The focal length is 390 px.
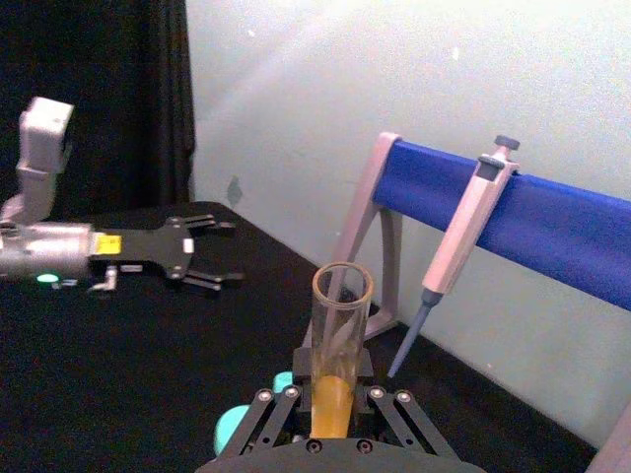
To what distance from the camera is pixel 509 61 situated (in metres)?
0.396

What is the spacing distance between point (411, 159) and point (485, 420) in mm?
288

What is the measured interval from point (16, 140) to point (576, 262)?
98.8cm

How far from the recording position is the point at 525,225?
11.84 inches

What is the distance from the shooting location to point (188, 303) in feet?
1.791

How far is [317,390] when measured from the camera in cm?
13.7

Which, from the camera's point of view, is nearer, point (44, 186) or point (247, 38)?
point (44, 186)

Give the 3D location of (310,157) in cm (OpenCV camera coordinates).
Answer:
(-0.5, -13.6, 66.1)

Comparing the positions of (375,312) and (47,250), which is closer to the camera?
(47,250)

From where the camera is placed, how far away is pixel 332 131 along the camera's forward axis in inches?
23.98

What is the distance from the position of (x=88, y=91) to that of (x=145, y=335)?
638mm

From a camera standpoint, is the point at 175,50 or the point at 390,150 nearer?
the point at 390,150

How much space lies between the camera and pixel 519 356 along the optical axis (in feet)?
1.463

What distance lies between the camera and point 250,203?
834 millimetres

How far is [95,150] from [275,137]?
1.533 feet

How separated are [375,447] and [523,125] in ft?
1.307

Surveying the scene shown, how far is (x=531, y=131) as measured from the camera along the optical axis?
0.392 meters

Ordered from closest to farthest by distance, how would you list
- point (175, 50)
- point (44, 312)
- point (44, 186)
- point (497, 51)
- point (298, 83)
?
point (44, 186) < point (497, 51) < point (44, 312) < point (298, 83) < point (175, 50)

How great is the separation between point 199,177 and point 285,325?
23.84 inches

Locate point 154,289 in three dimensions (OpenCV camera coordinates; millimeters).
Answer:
(-233, 77, 567)

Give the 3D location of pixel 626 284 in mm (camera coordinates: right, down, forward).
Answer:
(207, 31, 254)

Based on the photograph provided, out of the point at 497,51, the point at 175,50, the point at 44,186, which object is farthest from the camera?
the point at 175,50

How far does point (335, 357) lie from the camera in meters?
0.122
